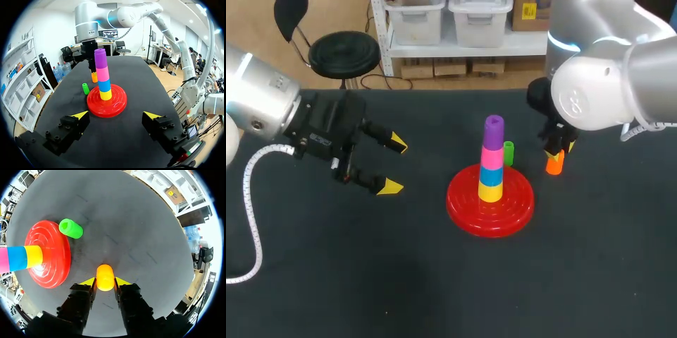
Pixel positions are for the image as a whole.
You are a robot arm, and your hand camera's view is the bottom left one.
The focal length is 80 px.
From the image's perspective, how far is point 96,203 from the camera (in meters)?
0.13

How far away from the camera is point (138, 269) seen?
15.5cm

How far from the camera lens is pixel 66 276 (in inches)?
5.43

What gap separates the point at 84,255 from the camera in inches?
5.58

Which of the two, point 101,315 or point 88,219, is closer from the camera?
point 88,219

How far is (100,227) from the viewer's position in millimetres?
140

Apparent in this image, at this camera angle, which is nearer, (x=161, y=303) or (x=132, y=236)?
(x=132, y=236)

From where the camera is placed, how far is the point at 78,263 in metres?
0.14

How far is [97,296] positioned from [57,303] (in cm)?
14.0

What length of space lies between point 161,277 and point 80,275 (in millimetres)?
205

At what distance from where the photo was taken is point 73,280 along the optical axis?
14.4 centimetres

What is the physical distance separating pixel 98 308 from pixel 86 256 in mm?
141

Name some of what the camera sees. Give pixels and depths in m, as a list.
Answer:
- green cylinder (71,228): 0.092 m
- orange cylinder (105,274): 0.104 m

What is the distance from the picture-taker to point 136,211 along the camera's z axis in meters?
0.14

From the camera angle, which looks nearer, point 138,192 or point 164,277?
point 138,192

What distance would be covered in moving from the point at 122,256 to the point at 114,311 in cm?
15.5

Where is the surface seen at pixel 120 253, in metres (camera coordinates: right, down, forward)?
(0.018, -0.002, 0.148)

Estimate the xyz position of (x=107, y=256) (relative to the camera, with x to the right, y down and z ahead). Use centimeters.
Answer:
(-0.8, 0.4, 14.6)
